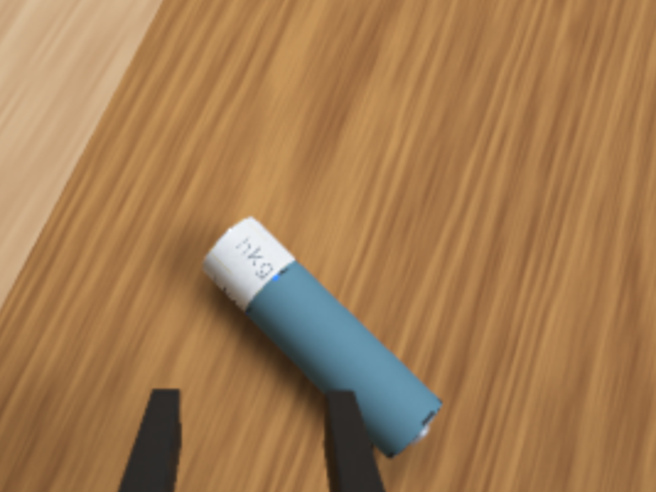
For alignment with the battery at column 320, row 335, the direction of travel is right.
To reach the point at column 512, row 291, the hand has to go right.
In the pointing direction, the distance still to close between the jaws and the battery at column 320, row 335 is 25 mm.
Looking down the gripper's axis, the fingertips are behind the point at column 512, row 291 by 44 mm.
